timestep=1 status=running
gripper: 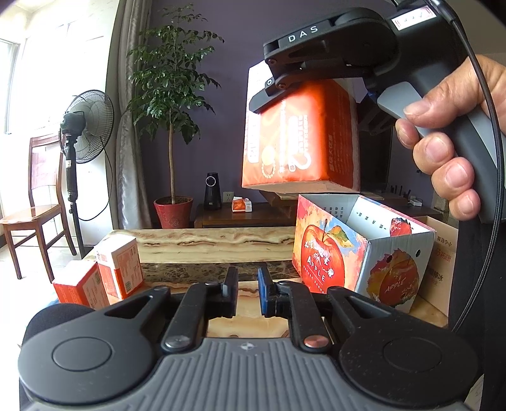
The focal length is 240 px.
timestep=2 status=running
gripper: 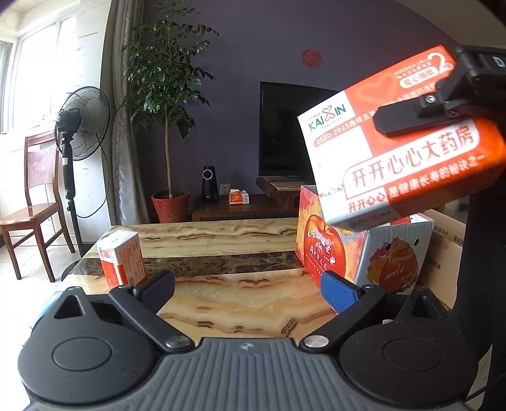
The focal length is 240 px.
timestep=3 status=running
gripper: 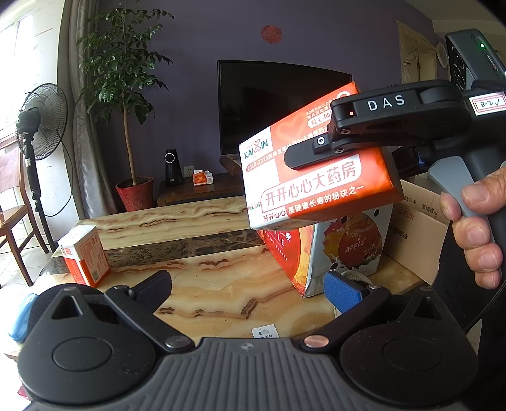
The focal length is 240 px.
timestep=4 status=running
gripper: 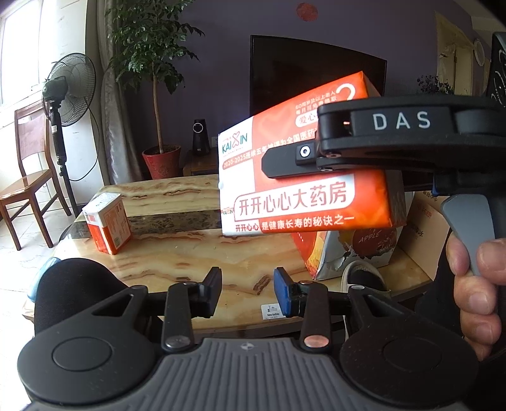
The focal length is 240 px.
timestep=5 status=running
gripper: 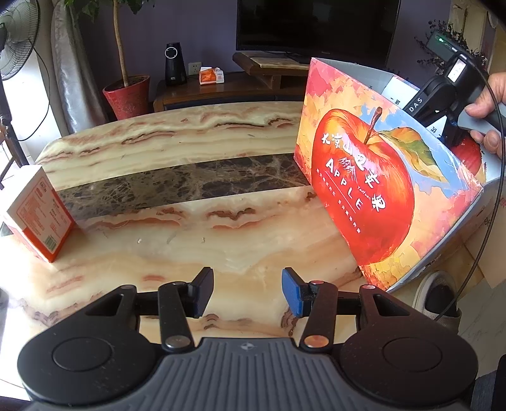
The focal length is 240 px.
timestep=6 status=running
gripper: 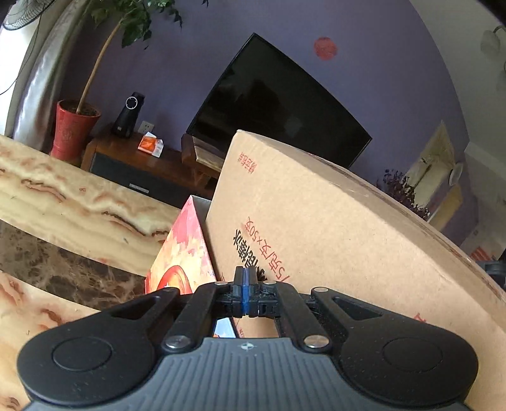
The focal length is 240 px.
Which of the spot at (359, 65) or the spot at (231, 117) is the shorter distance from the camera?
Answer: the spot at (231, 117)
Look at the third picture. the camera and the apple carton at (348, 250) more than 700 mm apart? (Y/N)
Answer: N
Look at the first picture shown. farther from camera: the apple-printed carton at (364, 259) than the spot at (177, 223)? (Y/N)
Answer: N
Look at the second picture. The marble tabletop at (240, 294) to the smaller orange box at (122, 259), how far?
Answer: around 287 mm
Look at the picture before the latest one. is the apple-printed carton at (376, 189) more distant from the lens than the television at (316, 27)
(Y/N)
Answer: N
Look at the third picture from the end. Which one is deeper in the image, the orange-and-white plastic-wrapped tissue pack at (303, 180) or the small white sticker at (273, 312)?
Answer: the small white sticker
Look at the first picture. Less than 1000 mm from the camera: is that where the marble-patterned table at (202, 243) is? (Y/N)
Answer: Y
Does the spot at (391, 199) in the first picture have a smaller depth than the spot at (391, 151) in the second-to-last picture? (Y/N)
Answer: N
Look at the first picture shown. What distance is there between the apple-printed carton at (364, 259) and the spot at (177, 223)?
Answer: around 1286 mm
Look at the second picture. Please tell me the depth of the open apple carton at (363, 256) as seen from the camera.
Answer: around 369 mm
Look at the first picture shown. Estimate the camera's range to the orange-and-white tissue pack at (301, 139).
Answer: around 164 mm
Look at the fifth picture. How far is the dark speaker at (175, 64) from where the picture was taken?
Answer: around 1024 mm
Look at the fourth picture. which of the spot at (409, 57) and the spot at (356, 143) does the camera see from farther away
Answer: the spot at (409, 57)
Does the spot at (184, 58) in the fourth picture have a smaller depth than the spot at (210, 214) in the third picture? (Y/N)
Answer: N
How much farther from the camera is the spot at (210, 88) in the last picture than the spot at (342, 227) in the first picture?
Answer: 863 mm
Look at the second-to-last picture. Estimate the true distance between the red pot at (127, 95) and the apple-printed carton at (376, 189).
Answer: around 1112 mm
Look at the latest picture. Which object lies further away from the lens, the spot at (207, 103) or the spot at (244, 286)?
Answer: the spot at (207, 103)
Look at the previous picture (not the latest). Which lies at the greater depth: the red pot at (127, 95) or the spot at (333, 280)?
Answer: the red pot at (127, 95)
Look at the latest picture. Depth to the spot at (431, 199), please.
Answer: around 2568 mm
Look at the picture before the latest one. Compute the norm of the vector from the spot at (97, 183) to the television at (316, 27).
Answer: around 1333 mm
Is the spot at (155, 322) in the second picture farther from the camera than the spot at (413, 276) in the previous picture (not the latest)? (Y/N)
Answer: N
